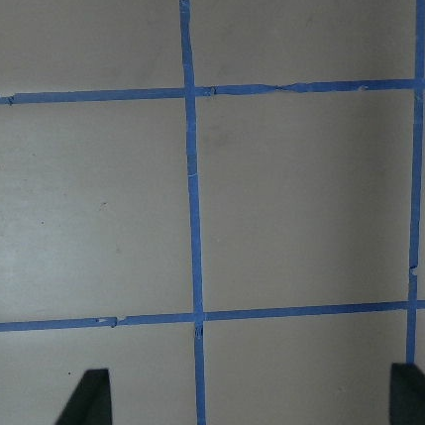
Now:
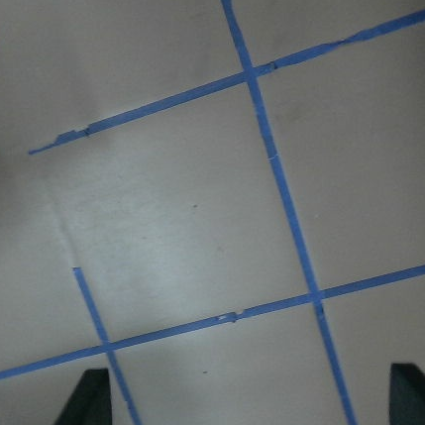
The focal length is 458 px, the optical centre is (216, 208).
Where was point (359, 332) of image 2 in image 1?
[230, 359]
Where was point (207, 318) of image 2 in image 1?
[87, 318]
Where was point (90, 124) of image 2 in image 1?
[17, 93]
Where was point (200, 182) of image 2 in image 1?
[115, 181]
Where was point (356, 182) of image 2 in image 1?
[260, 218]
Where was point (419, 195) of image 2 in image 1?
[311, 243]
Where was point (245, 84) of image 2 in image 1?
[183, 100]
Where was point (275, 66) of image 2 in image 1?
[215, 92]
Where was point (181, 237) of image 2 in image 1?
[82, 230]
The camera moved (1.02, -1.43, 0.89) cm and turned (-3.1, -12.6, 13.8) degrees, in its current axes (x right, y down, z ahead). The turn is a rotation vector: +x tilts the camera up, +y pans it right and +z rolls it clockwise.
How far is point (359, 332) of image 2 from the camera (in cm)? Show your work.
Same point in image 1: (230, 359)
Lens distortion: small
Without the rotation = (230, 359) rotated by (3.1, 12.6, -13.8) degrees = (365, 317)
Disparity in y = 317 - 332 = -15 px
Pixels from centre = 317 - 208 = 109 px
Depth = (focal length * move down - pixels from centre * move ahead) / disparity = (458 * (-1.43) - 109 * 0.89) / (-15) = (-654.94 - 97.01) / (-15) = -751.95 / (-15) = 50.1 cm
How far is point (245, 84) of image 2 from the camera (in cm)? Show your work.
Same point in image 1: (183, 100)
Lens distortion: small
Without the rotation = (183, 100) rotated by (3.1, 12.6, -13.8) degrees = (255, 72)
Disparity in y = 72 - 84 = -12 px
Pixels from centre = 72 - 208 = -136 px
Depth = (focal length * move down - pixels from centre * move ahead) / disparity = (458 * (-1.43) - (-136) * 0.89) / (-12) = (-654.94 - (-121.04)) / (-12) = -533.9 / (-12) = 44.5 cm
